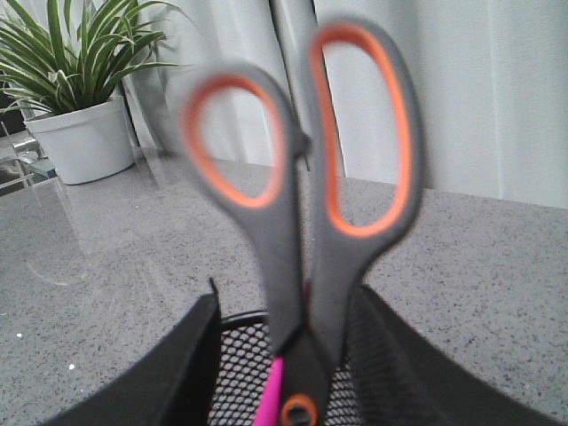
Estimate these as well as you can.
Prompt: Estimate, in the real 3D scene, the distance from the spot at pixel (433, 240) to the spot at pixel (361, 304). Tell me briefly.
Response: Close to 29 centimeters.

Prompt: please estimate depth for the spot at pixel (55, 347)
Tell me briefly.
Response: Maybe 34 centimeters.

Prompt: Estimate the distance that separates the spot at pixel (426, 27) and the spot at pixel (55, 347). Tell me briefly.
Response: Looks like 44 centimeters.

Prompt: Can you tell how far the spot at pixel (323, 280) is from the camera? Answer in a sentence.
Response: The spot at pixel (323, 280) sits about 10 centimeters away.

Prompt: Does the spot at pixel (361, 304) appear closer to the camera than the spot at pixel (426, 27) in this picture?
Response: yes

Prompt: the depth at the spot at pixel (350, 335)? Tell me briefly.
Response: Roughly 10 centimeters from the viewpoint.

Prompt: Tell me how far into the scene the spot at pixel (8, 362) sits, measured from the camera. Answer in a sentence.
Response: It's 33 centimeters away.

